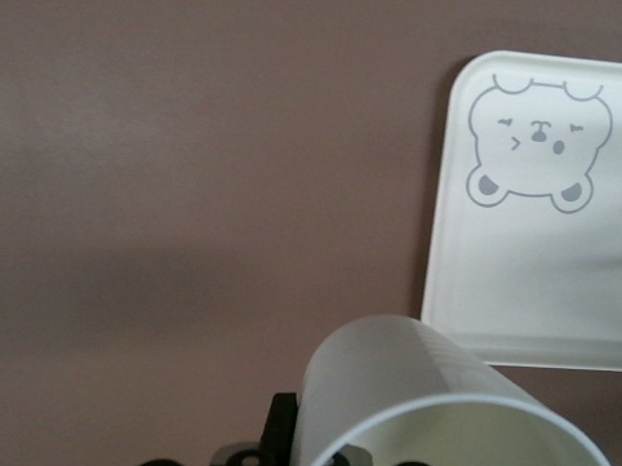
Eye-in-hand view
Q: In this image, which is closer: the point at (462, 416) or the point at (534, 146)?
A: the point at (462, 416)
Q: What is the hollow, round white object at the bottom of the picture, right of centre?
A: A white cup
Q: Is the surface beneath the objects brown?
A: Yes, it is brown
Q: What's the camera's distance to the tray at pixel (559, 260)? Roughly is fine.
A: 14 inches
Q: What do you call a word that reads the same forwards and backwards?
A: A word that reads the same in both directions is called a palindrome.
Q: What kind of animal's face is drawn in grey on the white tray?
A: A bear
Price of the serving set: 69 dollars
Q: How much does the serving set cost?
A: The serving set costs 69 dollars.
